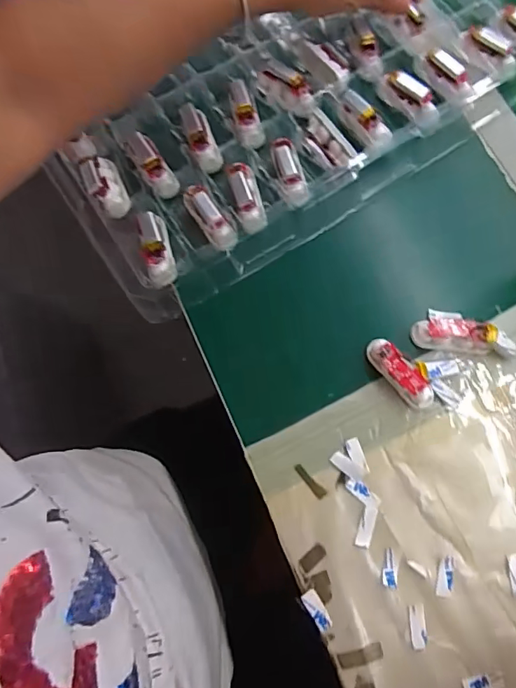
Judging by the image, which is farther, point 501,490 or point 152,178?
point 152,178

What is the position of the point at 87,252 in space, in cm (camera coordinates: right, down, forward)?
(-29.4, -16.6, 94.3)

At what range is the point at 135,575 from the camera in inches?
15.12

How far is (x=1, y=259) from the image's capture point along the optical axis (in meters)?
0.965

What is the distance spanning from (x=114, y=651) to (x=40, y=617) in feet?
0.189

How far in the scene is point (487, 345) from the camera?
1.095 ft

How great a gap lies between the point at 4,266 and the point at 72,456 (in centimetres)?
62.2

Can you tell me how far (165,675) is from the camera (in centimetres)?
35.1

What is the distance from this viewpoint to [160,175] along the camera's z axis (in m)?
0.411

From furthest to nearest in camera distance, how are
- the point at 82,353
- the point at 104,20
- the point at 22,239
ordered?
the point at 82,353 → the point at 22,239 → the point at 104,20

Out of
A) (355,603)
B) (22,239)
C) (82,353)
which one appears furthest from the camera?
(82,353)

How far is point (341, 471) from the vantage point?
33.4 centimetres

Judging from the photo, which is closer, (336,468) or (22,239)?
(336,468)

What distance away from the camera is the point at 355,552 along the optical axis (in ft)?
1.039

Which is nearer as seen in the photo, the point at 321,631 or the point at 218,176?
the point at 321,631

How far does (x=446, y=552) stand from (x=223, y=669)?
23.2cm

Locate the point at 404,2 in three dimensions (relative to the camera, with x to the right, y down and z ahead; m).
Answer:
(0.135, -0.296, 0.401)

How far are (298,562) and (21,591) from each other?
0.161 metres

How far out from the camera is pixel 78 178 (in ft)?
1.343

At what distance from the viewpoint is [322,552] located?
0.321 meters

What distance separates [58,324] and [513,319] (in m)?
0.970

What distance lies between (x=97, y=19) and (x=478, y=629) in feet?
1.593

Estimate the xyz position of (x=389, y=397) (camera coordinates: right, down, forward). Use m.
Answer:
(0.106, 0.042, 0.346)
